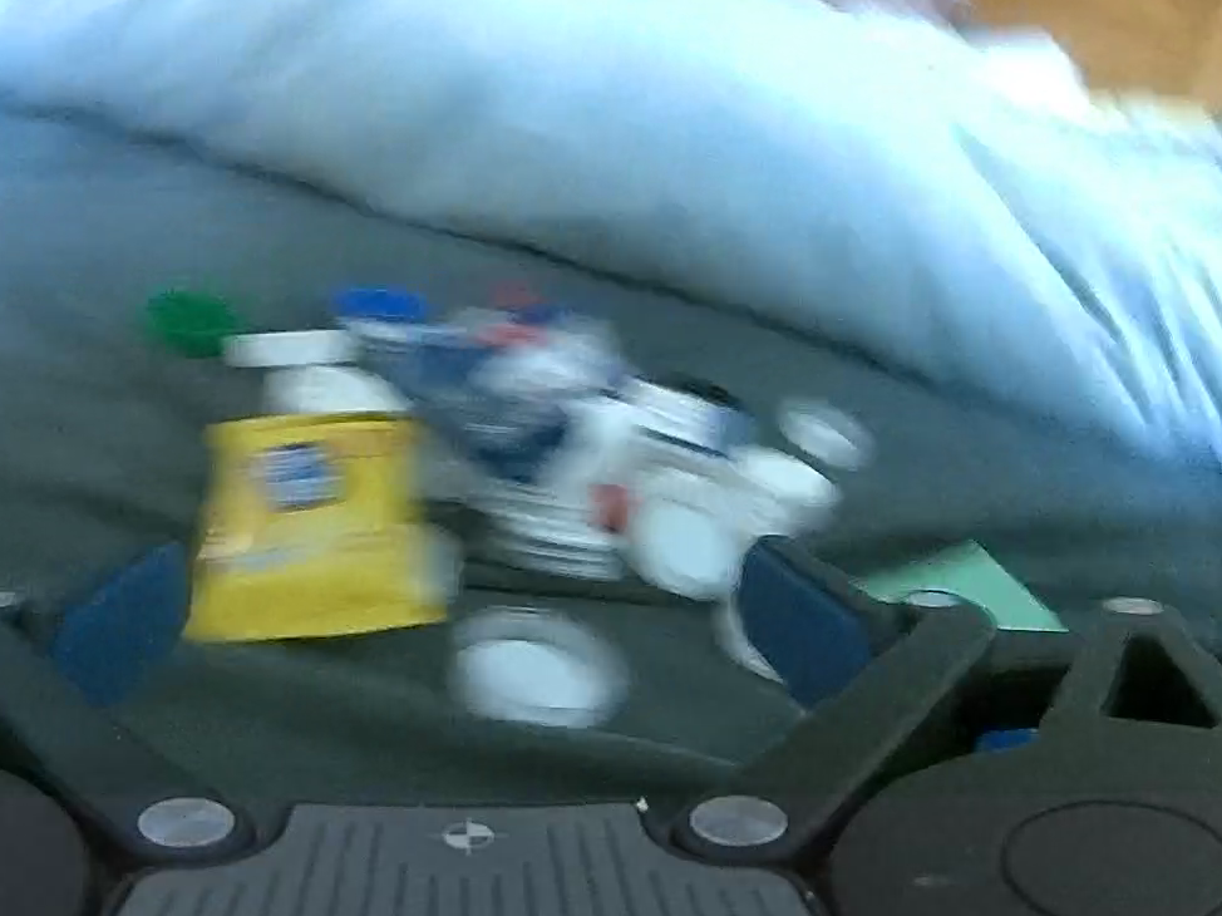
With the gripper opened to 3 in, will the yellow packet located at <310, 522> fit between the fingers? Yep
